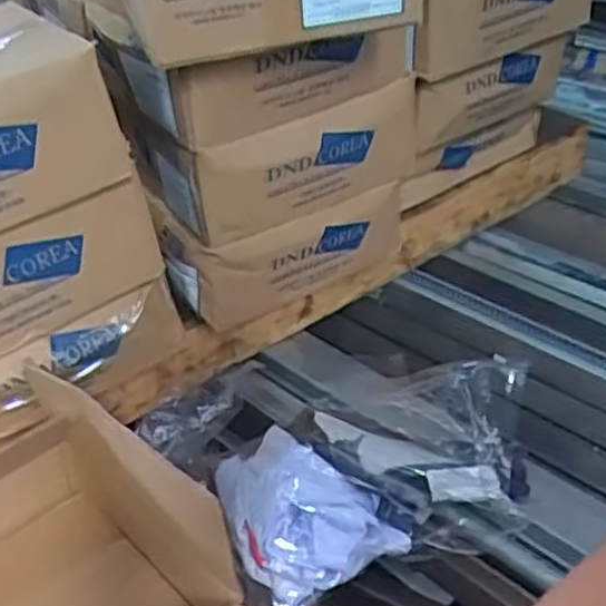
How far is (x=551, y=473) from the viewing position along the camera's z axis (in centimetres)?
93.8

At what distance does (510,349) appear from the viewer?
1127 mm

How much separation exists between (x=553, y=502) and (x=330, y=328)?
0.406m

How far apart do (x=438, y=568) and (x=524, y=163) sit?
705 millimetres

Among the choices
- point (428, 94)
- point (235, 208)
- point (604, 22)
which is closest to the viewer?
point (235, 208)

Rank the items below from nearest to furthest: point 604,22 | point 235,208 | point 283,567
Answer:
1. point 283,567
2. point 235,208
3. point 604,22

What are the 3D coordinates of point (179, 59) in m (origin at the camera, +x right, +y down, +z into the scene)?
(-0.117, -0.231, 0.752)

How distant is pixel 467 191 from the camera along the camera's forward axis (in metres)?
1.262

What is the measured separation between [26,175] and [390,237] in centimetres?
54.7

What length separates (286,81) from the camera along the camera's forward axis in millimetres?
876

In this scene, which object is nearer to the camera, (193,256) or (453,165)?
(193,256)

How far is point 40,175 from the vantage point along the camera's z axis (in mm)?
734

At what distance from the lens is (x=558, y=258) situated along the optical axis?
1.271 metres

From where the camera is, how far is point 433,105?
1057mm

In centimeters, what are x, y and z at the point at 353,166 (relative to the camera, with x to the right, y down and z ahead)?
(6.0, -16.3, 95.8)

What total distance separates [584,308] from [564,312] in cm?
3.2

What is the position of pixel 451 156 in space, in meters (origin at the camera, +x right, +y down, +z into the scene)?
(0.218, -0.215, 1.187)

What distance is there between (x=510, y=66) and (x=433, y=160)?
0.540 ft

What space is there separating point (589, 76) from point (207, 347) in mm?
1434

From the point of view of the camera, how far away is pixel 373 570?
2.867 feet

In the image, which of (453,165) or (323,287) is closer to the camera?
(323,287)

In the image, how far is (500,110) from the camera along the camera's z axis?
1153 mm

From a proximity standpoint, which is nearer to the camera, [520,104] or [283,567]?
[283,567]
